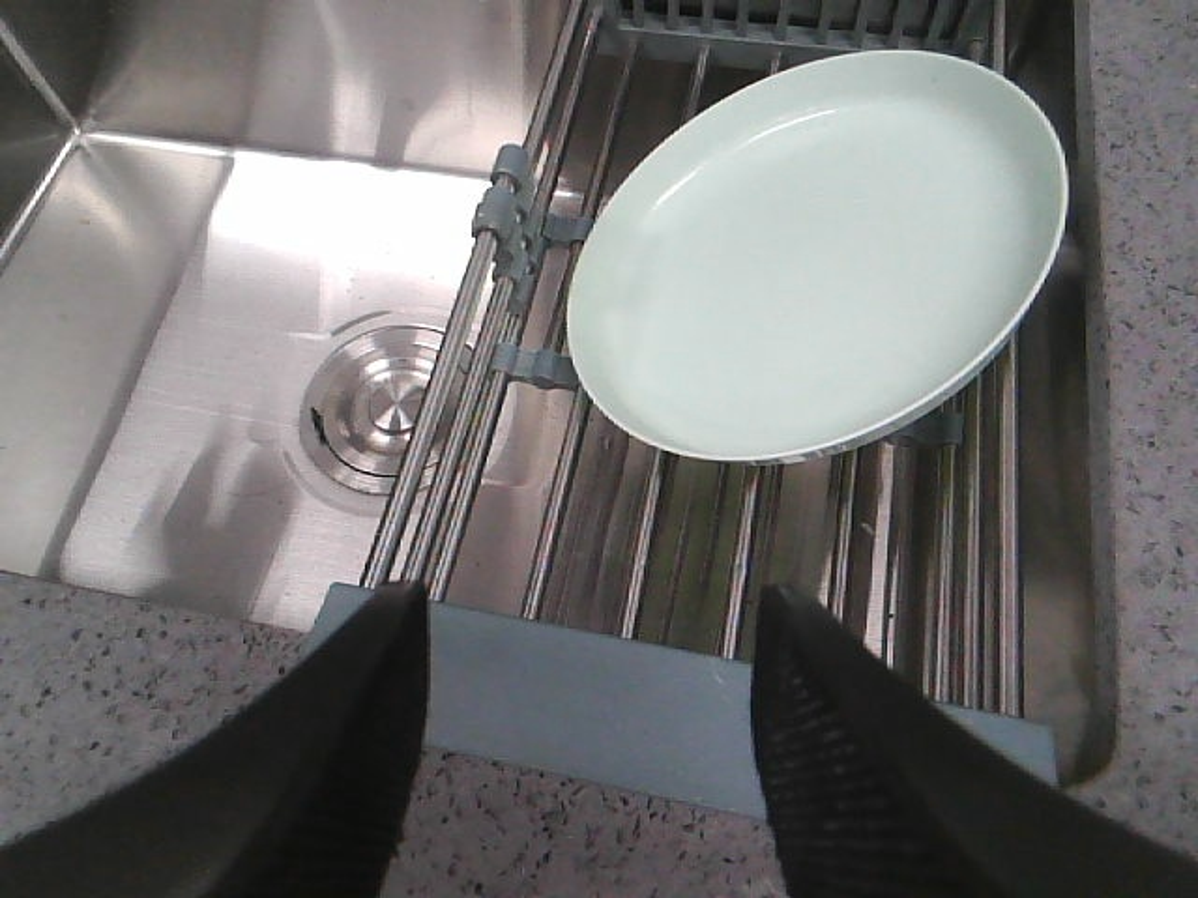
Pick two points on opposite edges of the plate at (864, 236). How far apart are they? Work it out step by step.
True size ≈ 17.2 cm
Opposite edges: (580, 379), (1057, 140)
Apparent size = √((1057 − 580)² + (379 − 140)²) = 534 px
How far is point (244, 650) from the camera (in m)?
0.253
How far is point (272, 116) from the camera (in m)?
0.589
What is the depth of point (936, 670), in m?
0.280
